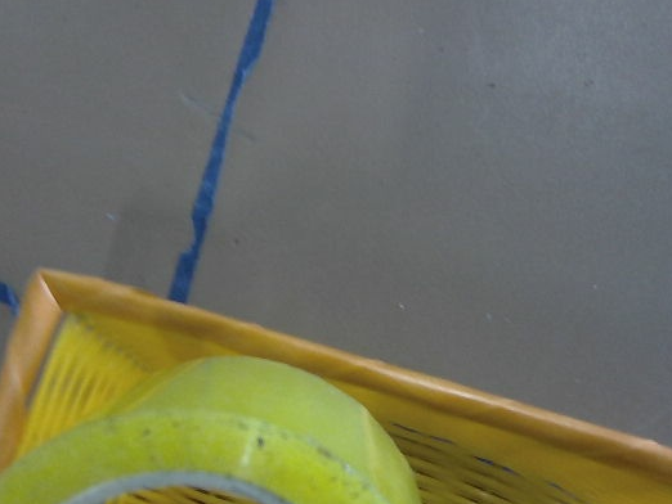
How far does the camera sit from the spot at pixel (90,206) (centimetres)? 30
distance from camera to the spot at pixel (77,386) (centimetres)? 24
distance camera the spot at pixel (131,248)
(in centimetres) 30
Of the spot at pixel (246,160) and the spot at pixel (131,347), is the latter farther from the camera? no
Along the viewing direction, how far away is the spot at pixel (25,158) (centimetres)? 31
How far do you reckon the spot at pixel (77,386) is from the spot at pixel (131,248) (centimetres)? 8
Now find how far the spot at pixel (3,35) is from the spot at pixel (131,347). (in centimetres) 20
From the camera, how far is the spot at pixel (3,35) (centimetres)? 33
